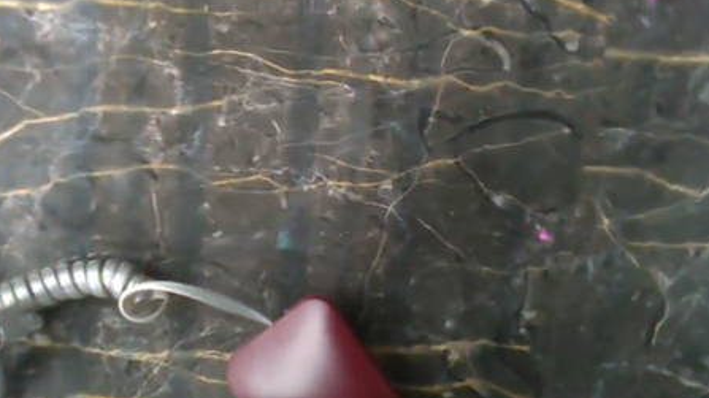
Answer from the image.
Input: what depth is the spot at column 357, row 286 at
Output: 26.4 cm
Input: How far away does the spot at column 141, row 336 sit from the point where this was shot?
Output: 26.8 cm
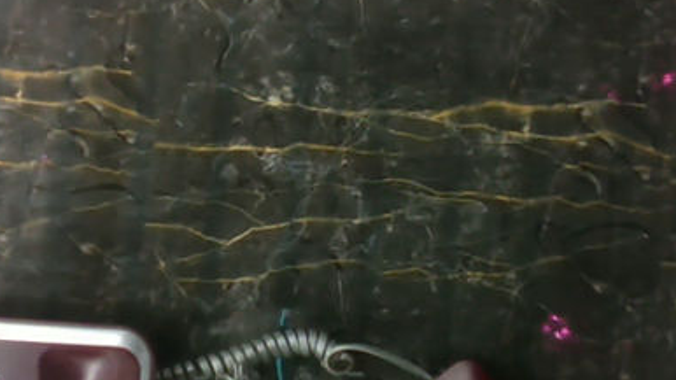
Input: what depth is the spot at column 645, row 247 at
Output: 39.7 cm
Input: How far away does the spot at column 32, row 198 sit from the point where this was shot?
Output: 39.1 cm
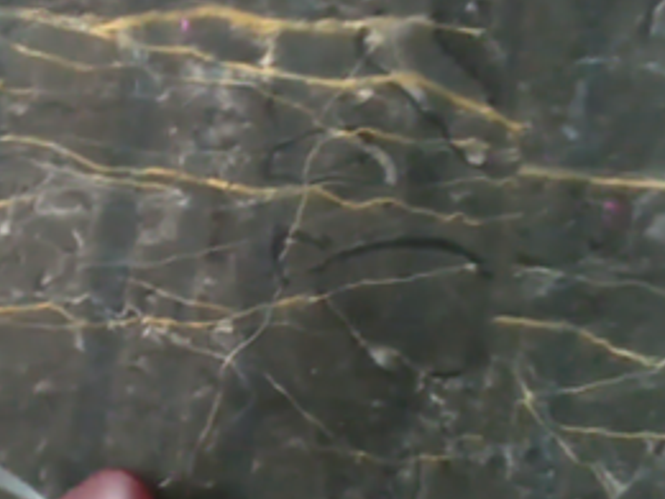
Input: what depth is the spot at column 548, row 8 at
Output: 32.2 cm
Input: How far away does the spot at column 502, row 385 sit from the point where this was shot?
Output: 30.5 cm
